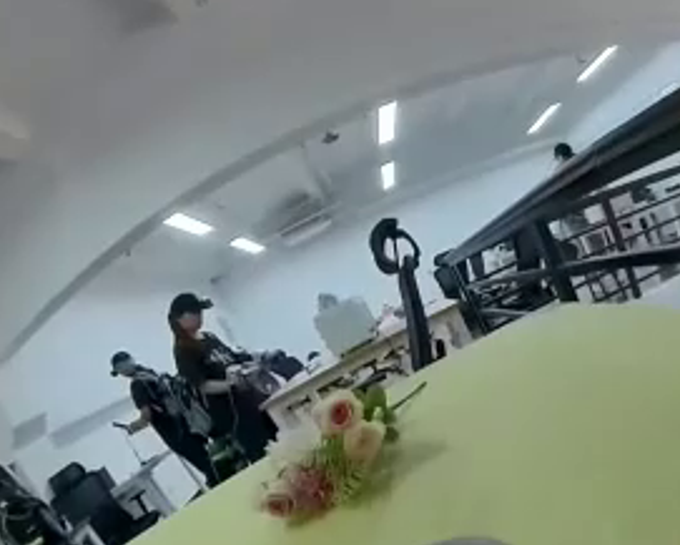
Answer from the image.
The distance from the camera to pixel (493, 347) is 58.0 cm.
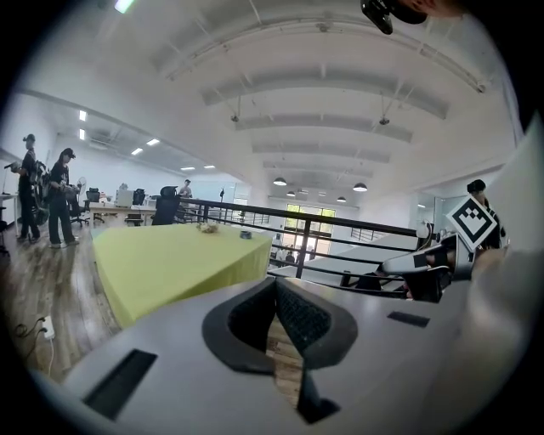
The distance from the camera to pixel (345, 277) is 242.5 cm.
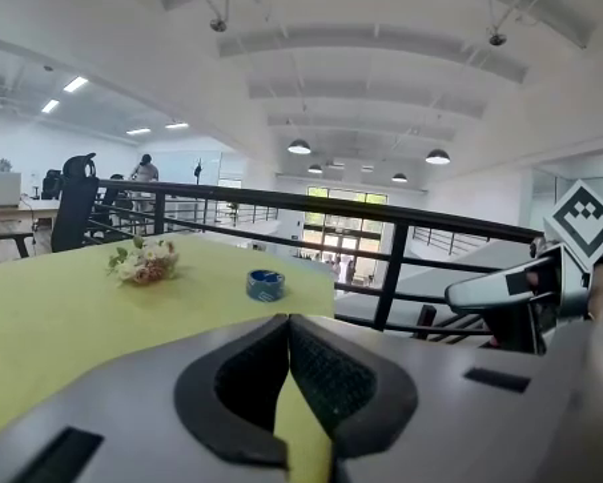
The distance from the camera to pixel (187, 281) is 45.0 cm.
